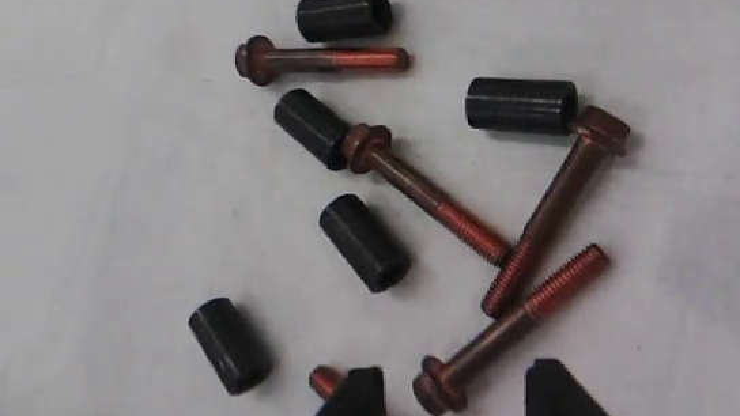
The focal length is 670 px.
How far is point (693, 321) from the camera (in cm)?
19.1
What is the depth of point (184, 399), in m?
0.266
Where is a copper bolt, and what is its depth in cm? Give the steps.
Location: (603, 137)
Edges: (514, 302), (612, 116)
Size in the image = √((612 − 514)² + (302 − 116)²) = 210 px
Actual size ≈ 6.4 cm
Depth = focal length × actual size / size in the image = 670 × 6.4 / 210 = 20.4 cm
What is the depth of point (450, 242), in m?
0.227
